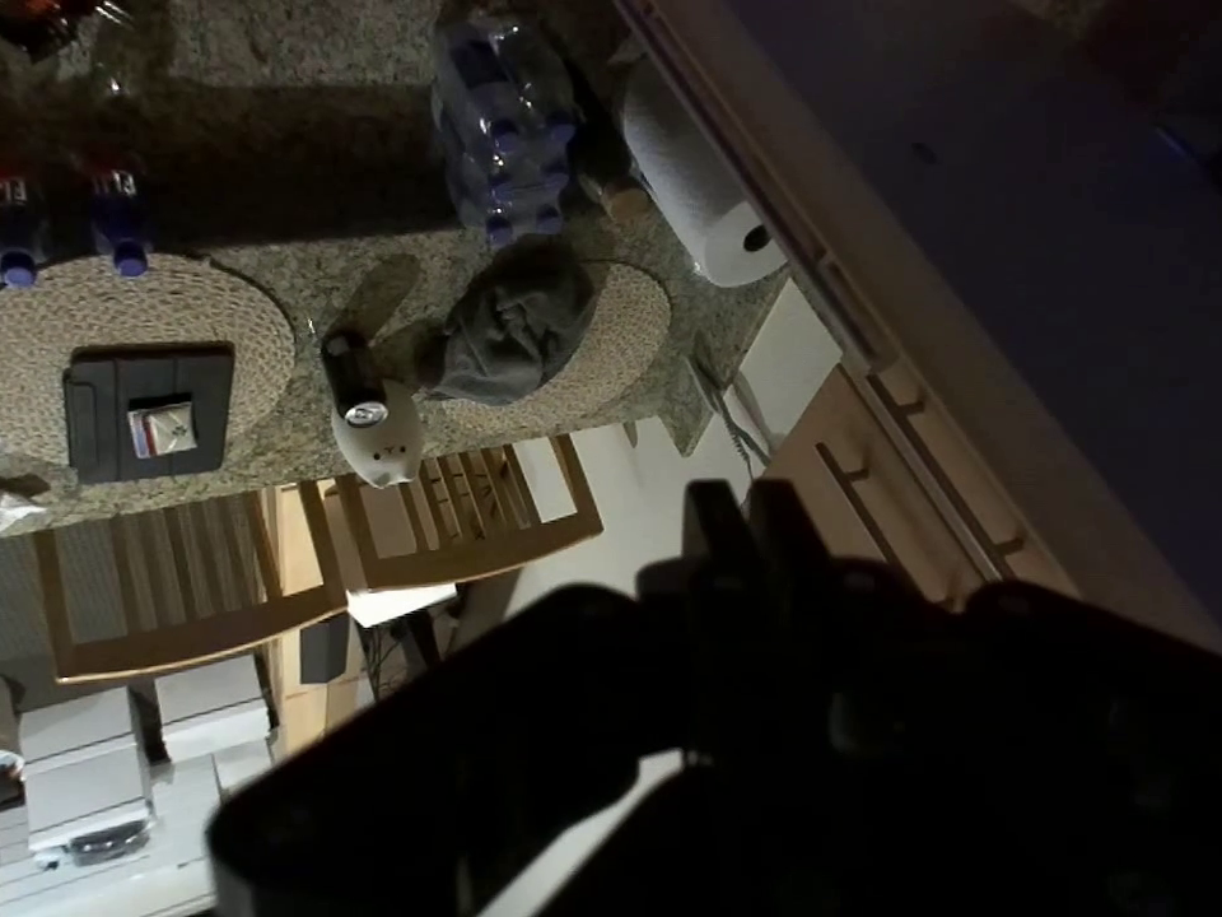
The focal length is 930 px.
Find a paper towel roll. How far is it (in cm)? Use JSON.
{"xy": [698, 178], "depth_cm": 108.4}
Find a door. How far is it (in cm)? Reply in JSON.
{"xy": [845, 459], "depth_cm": 77.5}
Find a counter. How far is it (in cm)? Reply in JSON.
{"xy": [271, 260], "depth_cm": 104.4}
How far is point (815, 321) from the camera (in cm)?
125.0
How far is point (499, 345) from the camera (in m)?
1.22
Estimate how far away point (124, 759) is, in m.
3.34
